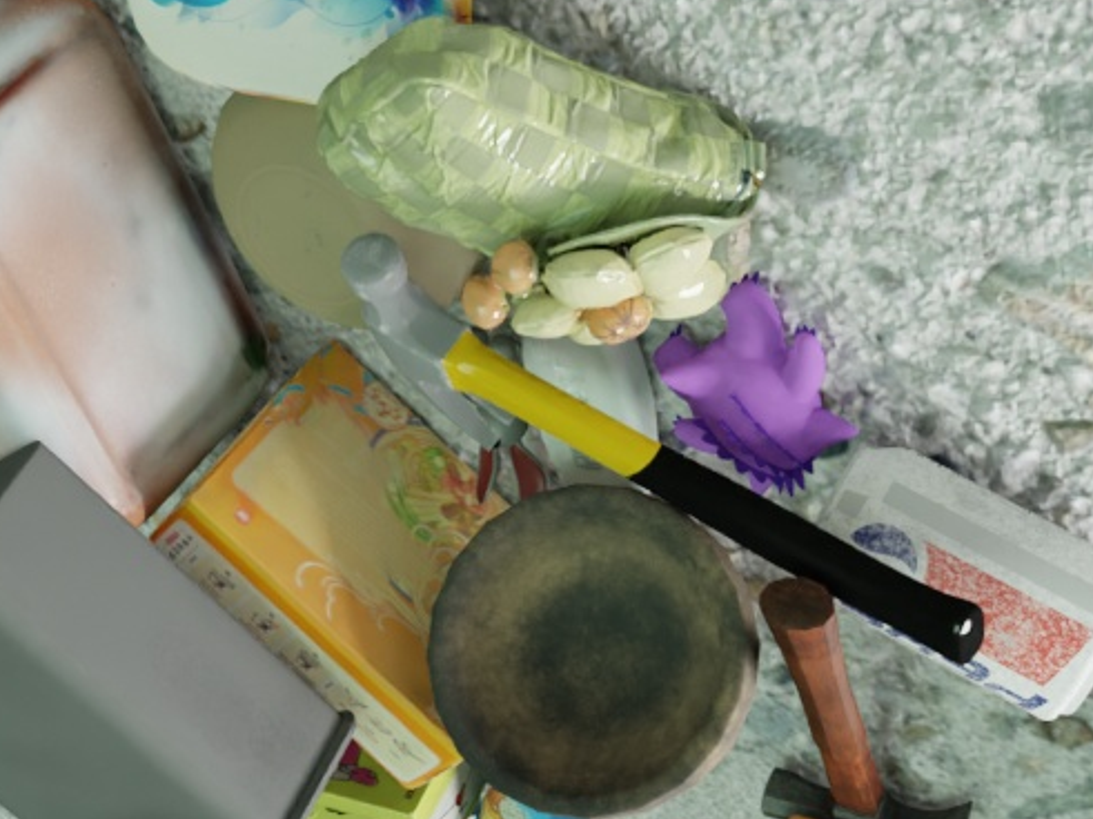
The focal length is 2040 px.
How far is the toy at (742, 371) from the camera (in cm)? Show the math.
Opposite edges: (663, 341), (803, 487)
Real span: about 9.2 cm
Span in pixels = sqrt((803 - 663)^2 + (487 - 341)^2) = 202 px
Depth = focal length * real span / span in pixels = 2040 * 9.2 / 202 = 92.9 cm
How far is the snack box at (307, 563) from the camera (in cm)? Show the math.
Opposite edges: (186, 492), (457, 764)
Real span: about 20.5 cm
Span in pixels = sqrt((457 - 186)^2 + (764 - 492)^2) = 384 px
Depth = focal length * real span / span in pixels = 2040 * 20.5 / 384 = 108.9 cm
